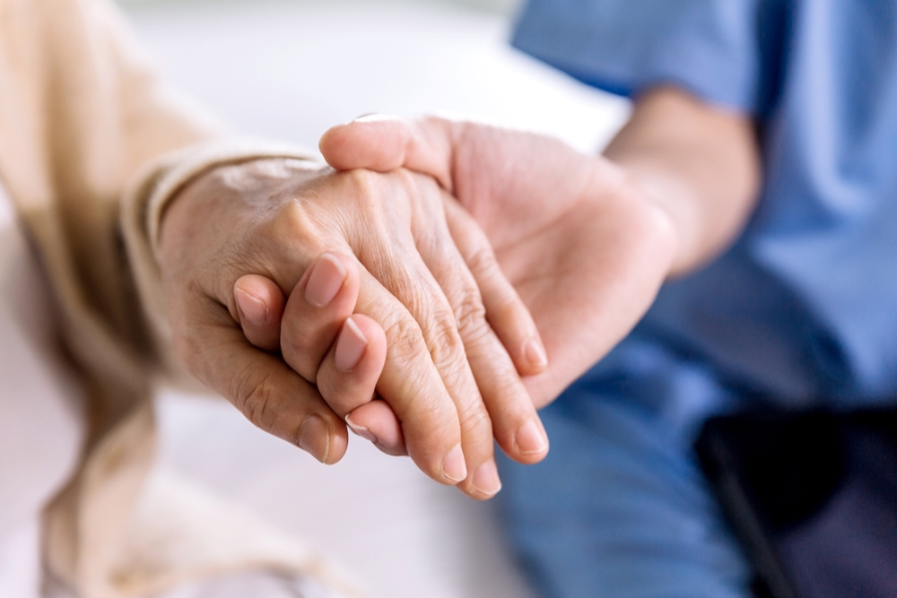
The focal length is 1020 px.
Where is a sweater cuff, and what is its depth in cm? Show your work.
Position in the image: (153, 209)
Edges: (157, 358), (220, 139)
Size in pixels = sqrt((220 - 157)^2 + (358 - 139)^2) = 228 px
True size: about 8.5 cm
Distance = focal length * true size / size in pixels = 1020 * 8.5 / 228 = 38.0 cm
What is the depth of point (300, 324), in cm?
28.8
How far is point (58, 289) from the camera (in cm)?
40.5
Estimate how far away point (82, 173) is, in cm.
41.2
